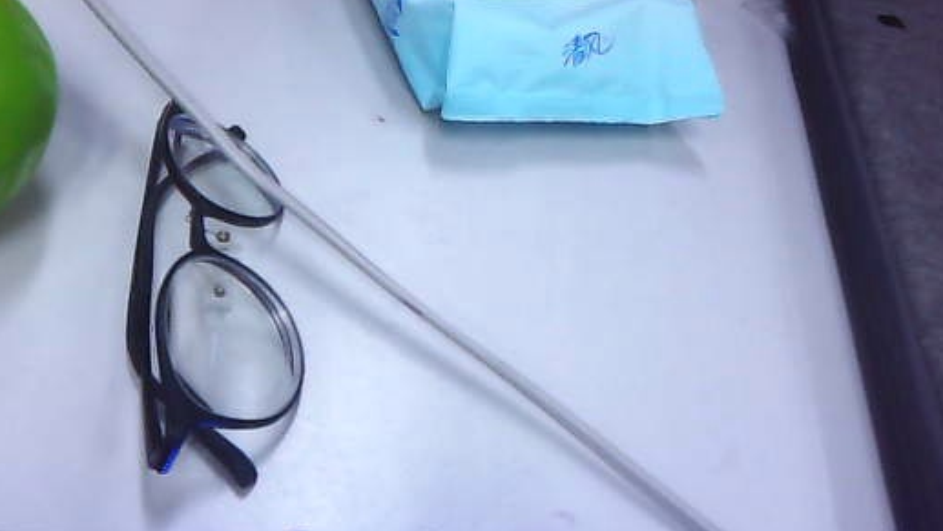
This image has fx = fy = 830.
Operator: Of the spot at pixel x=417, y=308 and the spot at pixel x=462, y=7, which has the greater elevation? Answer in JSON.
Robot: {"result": "spot at pixel x=462, y=7"}
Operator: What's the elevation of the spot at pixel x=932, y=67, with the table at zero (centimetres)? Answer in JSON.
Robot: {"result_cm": 2.7}
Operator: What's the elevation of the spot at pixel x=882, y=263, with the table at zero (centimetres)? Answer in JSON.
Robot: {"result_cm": 1.9}
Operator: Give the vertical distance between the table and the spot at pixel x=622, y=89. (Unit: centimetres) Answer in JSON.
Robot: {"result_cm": 2.5}
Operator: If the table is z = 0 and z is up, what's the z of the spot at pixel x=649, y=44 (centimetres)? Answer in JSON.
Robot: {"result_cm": 3.6}
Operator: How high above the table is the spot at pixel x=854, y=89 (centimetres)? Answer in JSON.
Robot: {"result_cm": 2.5}
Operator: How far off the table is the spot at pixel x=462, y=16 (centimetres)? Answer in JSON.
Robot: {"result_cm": 4.3}
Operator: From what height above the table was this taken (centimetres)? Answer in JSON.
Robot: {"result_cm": 20.2}
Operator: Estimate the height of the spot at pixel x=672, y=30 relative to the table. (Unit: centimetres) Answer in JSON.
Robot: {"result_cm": 3.8}
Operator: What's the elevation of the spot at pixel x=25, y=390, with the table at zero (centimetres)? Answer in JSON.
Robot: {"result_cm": 0.0}
